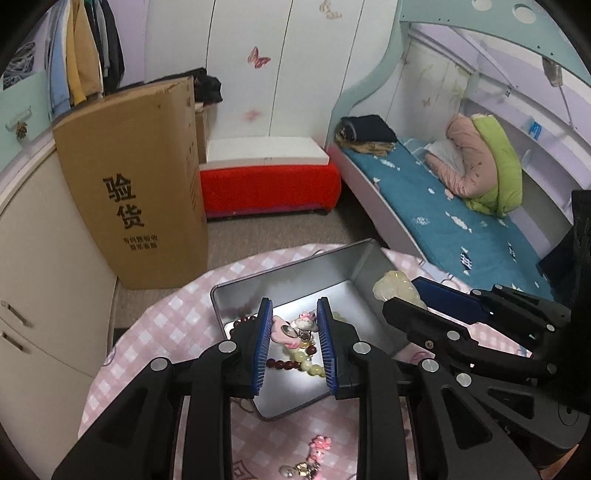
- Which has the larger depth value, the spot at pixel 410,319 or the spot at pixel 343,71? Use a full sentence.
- Of the spot at pixel 410,319 and the spot at pixel 343,71, the more distant from the viewpoint is the spot at pixel 343,71.
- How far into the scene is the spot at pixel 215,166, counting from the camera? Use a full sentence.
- The spot at pixel 215,166 lies at roughly 101.9 centimeters from the camera.
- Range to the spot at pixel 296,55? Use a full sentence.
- Seen from the camera, the spot at pixel 296,55 lies at a depth of 93.4 centimeters.
